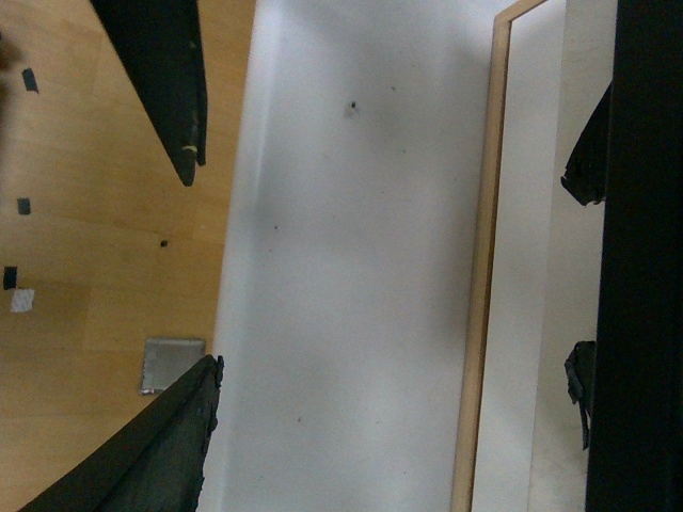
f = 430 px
1. Say how much deeper the light wood strip at (480, 267) sits than the surface at (181, 415).
(a) 46 cm
(b) 22 cm
(b)
2. Say how much deeper the surface at (517, 189) sits than the surface at (298, 35).
(a) 4 cm
(b) 6 cm
(a)
3. Say how much deeper the surface at (450, 41) sits than the surface at (323, 188). Use cm.
6 cm
4. I'd like the distance from the camera to the surface at (472, 480).
(a) 28 cm
(b) 14 cm
(a)
5. Range to the surface at (380, 168)?
(a) 52 cm
(b) 27 cm
(b)
